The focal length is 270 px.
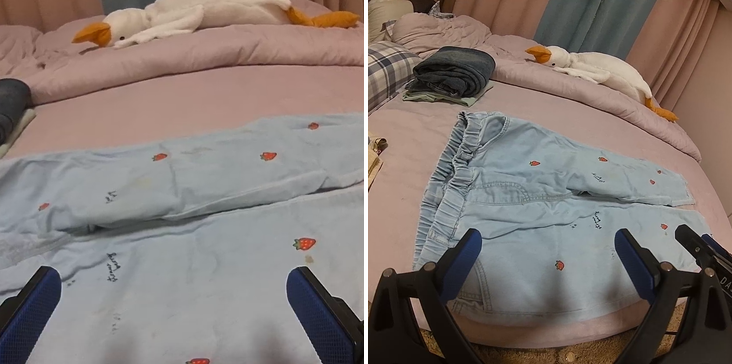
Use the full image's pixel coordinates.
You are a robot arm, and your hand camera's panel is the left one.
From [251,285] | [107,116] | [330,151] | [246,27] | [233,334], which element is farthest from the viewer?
[246,27]

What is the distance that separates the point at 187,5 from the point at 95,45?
1.093ft

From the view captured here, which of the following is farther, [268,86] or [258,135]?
[268,86]

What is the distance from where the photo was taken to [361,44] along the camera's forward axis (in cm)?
56.6

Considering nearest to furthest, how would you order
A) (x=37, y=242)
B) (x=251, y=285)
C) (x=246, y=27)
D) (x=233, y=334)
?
(x=233, y=334) → (x=251, y=285) → (x=37, y=242) → (x=246, y=27)

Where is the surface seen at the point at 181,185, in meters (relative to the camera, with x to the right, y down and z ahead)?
(0.000, 0.004, 0.266)

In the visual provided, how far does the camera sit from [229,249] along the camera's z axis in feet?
0.785

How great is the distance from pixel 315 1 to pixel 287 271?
158.5 cm

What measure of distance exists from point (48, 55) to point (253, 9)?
74.7cm

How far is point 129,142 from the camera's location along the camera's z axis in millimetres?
419

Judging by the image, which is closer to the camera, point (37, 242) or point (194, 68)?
point (37, 242)

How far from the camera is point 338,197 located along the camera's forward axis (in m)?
0.269

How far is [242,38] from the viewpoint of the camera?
0.594 m

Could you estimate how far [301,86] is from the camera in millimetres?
497

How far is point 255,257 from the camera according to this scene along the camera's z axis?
0.230 meters

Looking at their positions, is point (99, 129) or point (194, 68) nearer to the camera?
point (99, 129)

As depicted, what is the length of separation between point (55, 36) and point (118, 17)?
18.16 inches

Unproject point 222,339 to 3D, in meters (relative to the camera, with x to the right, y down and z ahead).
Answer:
(0.031, 0.117, 0.175)

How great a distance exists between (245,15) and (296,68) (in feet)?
0.880

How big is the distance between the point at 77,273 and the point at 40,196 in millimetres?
142

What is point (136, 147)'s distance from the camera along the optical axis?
38.7 cm

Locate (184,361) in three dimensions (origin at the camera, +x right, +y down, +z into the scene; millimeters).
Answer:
(3, 130, 166)

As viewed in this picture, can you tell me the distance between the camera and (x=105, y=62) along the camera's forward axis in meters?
0.609
